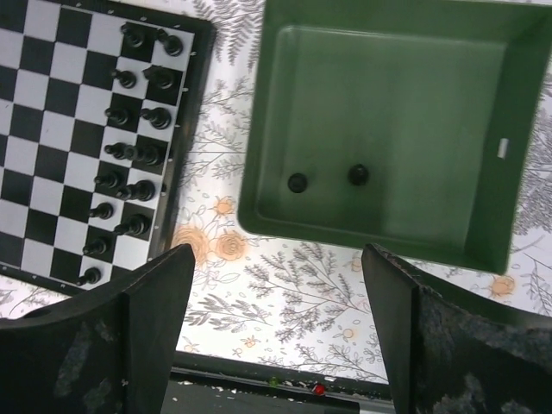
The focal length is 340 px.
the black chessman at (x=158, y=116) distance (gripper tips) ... 203 millimeters
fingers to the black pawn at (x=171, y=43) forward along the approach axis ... 216 millimeters
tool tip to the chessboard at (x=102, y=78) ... 263 millimeters
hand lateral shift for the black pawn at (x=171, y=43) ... left by 91 millimeters
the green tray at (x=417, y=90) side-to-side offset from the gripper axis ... right by 121 millimeters
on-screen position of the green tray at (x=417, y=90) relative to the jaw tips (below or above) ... above
